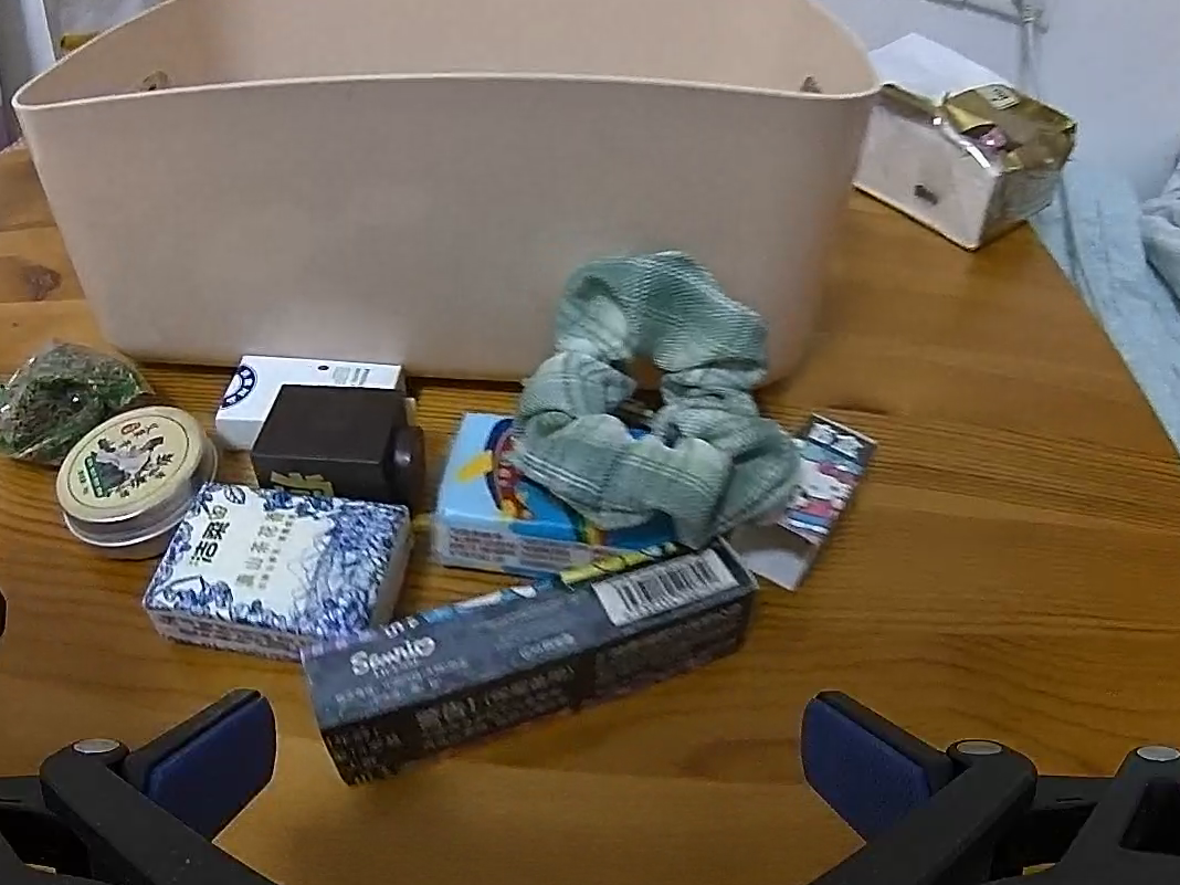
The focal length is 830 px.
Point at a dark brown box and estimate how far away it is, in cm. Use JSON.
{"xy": [337, 443], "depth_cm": 22.3}
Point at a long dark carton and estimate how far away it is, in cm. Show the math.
Position in the image: (534, 660)
Opposite edges: (316, 722), (756, 586)
Apparent size = √((756 - 316)² + (722 - 586)²) = 461 px
Physical size ≈ 10.9 cm
Distance = focal length · physical size / apparent size = 830 · 10.9 / 461 = 19.6 cm
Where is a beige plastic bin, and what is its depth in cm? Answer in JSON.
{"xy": [435, 217], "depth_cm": 22.5}
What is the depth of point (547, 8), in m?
0.346
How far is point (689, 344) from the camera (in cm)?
22.4
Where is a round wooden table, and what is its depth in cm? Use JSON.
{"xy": [999, 613], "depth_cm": 22.5}
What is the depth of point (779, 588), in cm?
23.0
